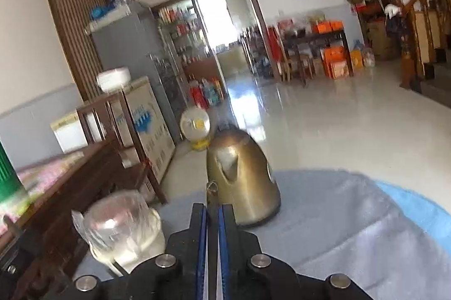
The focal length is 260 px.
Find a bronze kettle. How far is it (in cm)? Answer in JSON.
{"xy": [236, 164], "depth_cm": 50.0}
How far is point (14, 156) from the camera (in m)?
1.389
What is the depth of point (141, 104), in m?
2.253
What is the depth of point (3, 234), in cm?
42.9
